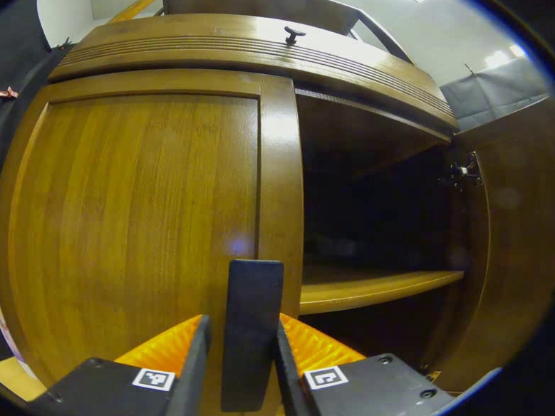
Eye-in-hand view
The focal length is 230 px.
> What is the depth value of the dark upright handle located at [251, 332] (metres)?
0.105
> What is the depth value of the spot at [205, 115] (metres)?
0.155
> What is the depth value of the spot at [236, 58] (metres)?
0.167
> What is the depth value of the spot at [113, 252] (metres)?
0.121
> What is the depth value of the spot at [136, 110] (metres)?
0.139
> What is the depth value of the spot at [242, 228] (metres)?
0.149
